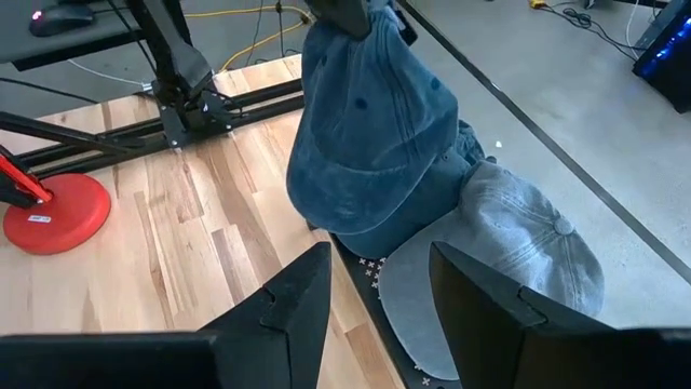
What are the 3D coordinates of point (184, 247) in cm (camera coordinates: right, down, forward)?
(-28.5, 9.1, 58.8)

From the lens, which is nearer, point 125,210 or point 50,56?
point 125,210

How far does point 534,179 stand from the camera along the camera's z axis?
6.129 ft

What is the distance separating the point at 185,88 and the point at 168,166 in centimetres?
16.5

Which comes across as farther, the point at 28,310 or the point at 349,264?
the point at 28,310

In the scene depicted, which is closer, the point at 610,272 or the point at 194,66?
the point at 194,66

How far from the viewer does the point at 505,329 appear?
0.207ft

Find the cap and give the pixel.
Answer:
(373, 142)

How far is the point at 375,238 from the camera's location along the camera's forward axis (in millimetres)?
422

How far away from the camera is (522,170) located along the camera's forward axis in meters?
1.903

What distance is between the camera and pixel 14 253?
56.4 centimetres

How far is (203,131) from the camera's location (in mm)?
711

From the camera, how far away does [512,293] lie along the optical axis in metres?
0.070

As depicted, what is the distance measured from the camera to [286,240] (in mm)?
608

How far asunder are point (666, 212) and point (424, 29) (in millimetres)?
1945

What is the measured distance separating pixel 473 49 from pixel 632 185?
1376mm

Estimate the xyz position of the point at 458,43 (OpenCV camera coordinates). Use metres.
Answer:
(0.793, -1.124, 2.586)

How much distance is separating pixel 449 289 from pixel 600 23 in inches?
148.48
